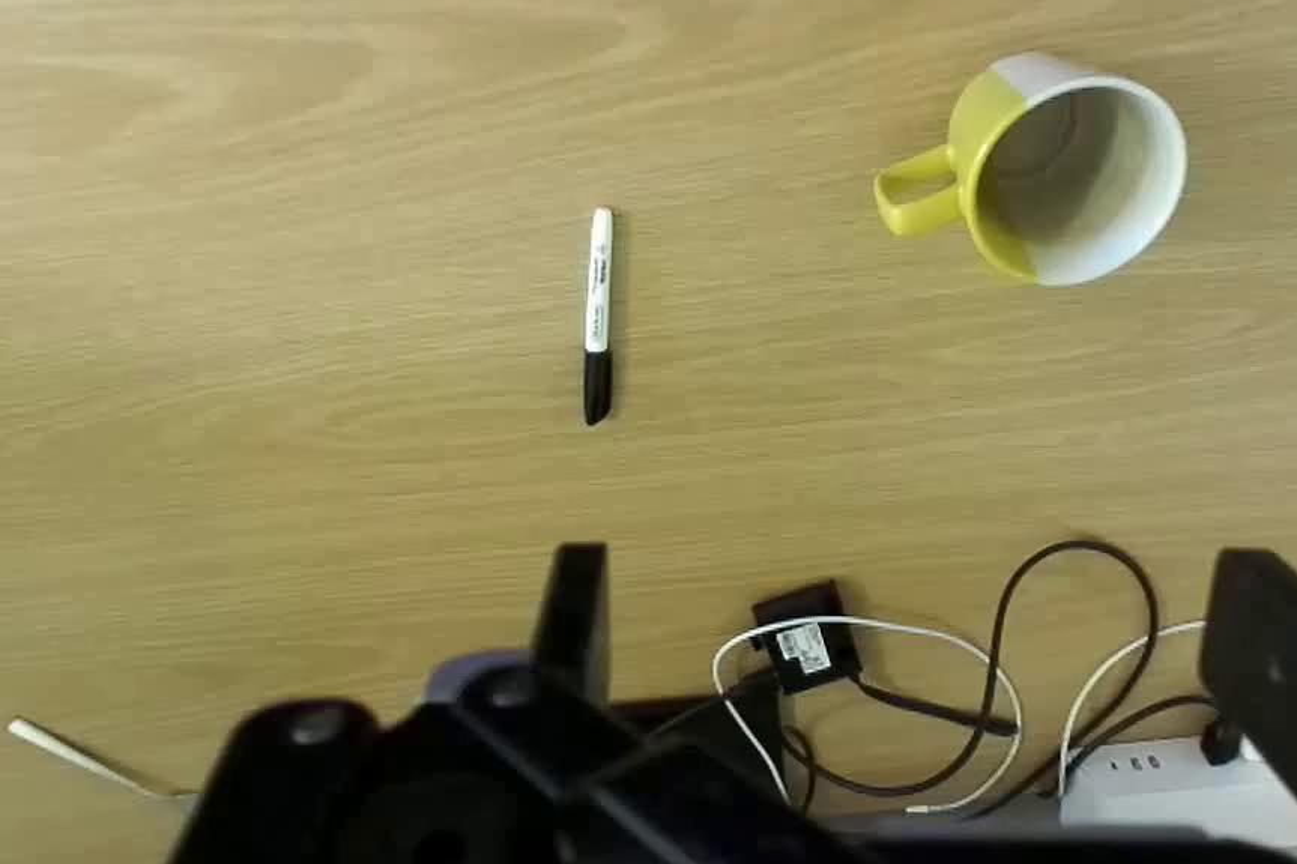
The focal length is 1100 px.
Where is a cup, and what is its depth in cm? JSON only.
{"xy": [1052, 172], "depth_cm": 58.9}
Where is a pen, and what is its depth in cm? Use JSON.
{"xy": [606, 221], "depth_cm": 60.8}
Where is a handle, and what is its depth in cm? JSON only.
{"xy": [913, 217], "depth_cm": 52.9}
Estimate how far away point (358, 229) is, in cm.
60.5
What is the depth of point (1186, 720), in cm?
87.5
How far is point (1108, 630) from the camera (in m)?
0.814
